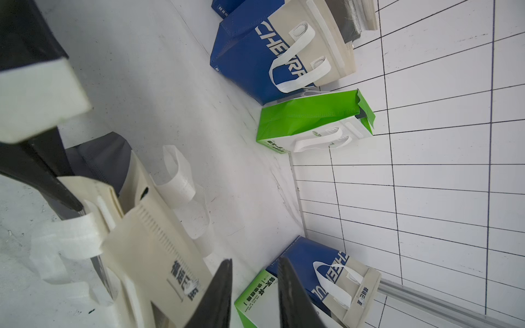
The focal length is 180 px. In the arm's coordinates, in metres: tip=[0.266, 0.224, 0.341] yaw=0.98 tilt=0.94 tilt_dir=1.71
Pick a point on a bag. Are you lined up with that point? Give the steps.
Bag: pixel (281, 51)
Going straight down, the gripper lands at: (123, 208)
Offset right in the image: about 0.202 m
Offset up in the image: about 0.284 m
Image right, in the arm's axes = (cos(yaw), sin(yaw)) = (cos(0.98), sin(0.98)) = (0.557, 0.830)
Image up, in the arm's axes = (-sin(yaw), cos(yaw)) = (-0.830, 0.557)
Move = offset right * image right + offset up * image up = 0.202 * (0.557, 0.830) + 0.284 * (-0.830, 0.557) = (-0.123, 0.326) m
Goal = tip + move = (0.266, 0.224) + (-0.123, 0.326) = (0.143, 0.550) m
Distance to move = sqrt((-0.123)^2 + 0.326^2) = 0.348 m
Lined up (within 0.02 m)? 0.348 >= 0.02, so no
